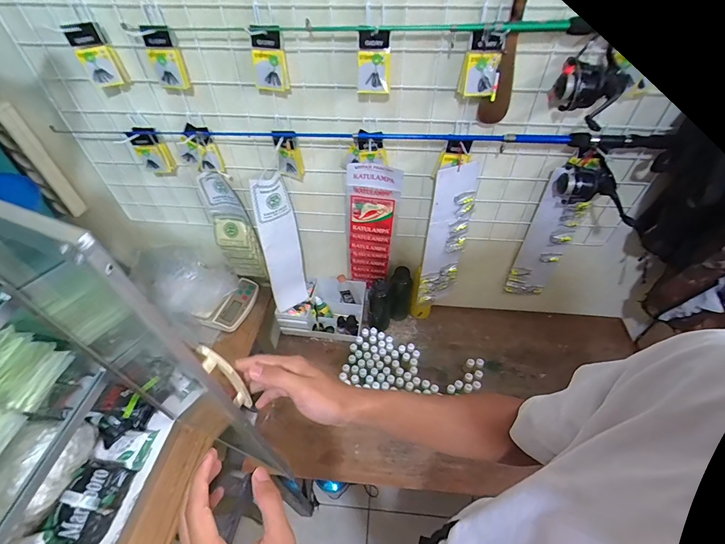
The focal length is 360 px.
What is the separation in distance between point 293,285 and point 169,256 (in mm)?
349

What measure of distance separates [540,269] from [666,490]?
0.71 metres

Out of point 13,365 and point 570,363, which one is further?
point 570,363

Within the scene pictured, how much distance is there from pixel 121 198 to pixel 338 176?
0.54 meters

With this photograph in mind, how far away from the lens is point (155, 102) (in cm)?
69.1

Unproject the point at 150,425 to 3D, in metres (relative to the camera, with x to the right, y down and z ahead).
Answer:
(-0.436, 0.315, 0.745)

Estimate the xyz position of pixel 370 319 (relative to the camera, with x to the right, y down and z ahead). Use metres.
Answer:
(0.023, 0.131, 1.004)

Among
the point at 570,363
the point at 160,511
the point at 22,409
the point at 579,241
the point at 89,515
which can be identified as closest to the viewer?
the point at 22,409

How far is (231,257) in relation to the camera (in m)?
0.94

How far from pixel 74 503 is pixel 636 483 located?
0.80 metres

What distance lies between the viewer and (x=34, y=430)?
0.64 metres

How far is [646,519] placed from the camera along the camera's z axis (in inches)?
9.50

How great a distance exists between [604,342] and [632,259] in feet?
0.82

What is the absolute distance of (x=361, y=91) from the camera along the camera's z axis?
61.6 centimetres

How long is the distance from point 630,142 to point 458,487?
737mm

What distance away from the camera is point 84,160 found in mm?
798

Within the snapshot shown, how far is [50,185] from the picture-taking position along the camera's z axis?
81.5 centimetres

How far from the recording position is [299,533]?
4.317 feet

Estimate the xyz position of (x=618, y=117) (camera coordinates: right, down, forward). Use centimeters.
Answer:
(43.1, -26.0, 61.1)

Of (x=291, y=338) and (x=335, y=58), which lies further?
(x=291, y=338)

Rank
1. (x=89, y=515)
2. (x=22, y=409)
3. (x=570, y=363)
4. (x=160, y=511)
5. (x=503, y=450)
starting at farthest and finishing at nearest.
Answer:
1. (x=570, y=363)
2. (x=160, y=511)
3. (x=89, y=515)
4. (x=22, y=409)
5. (x=503, y=450)

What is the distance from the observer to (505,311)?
1048 mm
